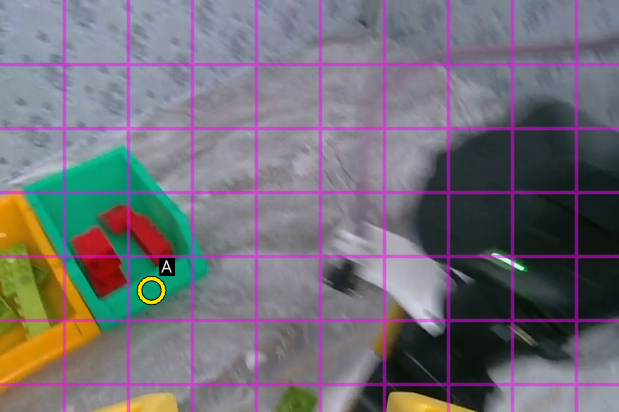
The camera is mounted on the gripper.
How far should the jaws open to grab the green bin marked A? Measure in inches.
~4.7 in
